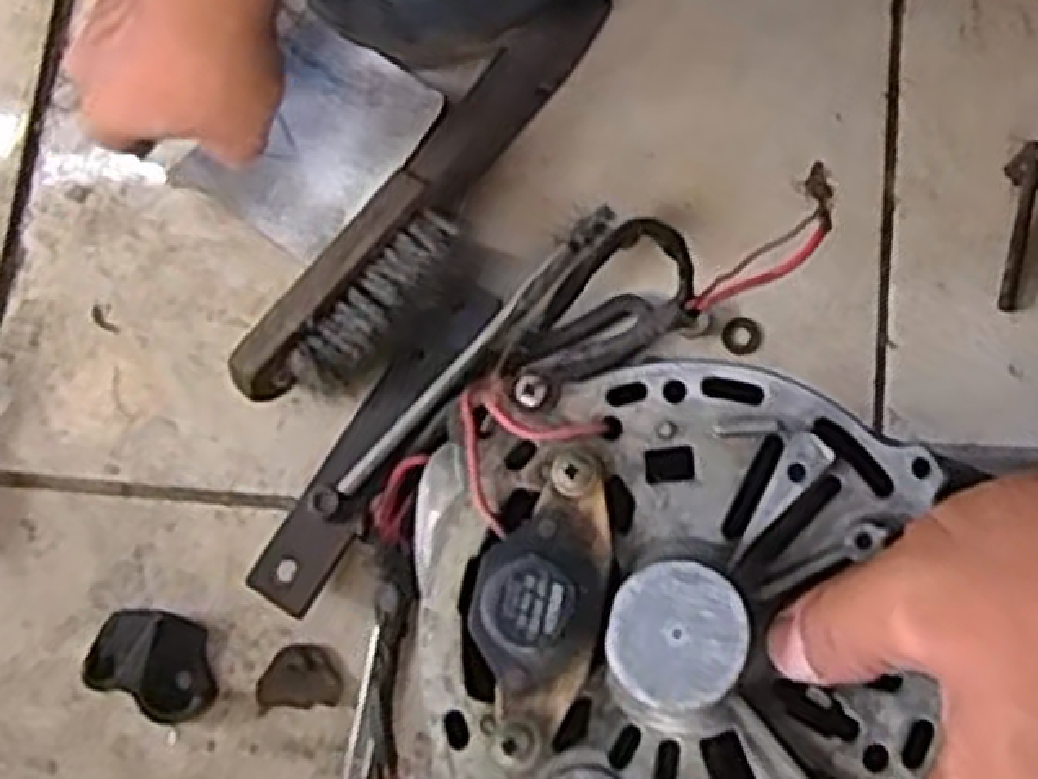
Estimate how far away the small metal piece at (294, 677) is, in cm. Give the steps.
Edge pixels: (256, 683), (345, 683)
Real size ≈ 3.8 cm
Size in the image = 345 − 256 = 89 px
Focal length ≈ 1240 px
Depth = focal length × real size / size in the image = 1240 × 3.8 / 89 = 52.9 cm
